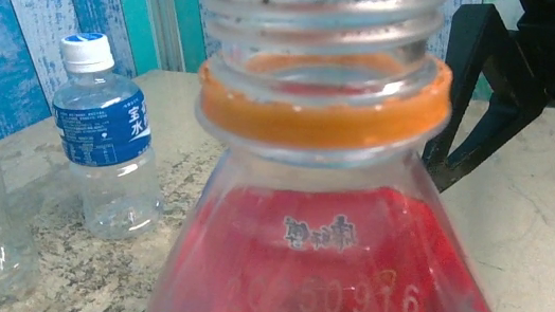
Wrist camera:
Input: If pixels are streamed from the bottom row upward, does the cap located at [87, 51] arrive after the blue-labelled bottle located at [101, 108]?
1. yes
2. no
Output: 1
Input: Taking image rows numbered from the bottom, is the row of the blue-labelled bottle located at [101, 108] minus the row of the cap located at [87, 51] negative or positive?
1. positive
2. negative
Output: 2
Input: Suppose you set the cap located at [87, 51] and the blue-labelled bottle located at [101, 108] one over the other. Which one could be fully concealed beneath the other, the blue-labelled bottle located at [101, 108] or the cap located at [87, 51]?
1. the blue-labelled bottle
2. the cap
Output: 2
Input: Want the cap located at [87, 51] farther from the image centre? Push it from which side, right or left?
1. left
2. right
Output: 2
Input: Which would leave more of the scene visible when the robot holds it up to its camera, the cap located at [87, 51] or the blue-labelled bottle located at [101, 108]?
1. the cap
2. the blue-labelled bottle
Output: 1
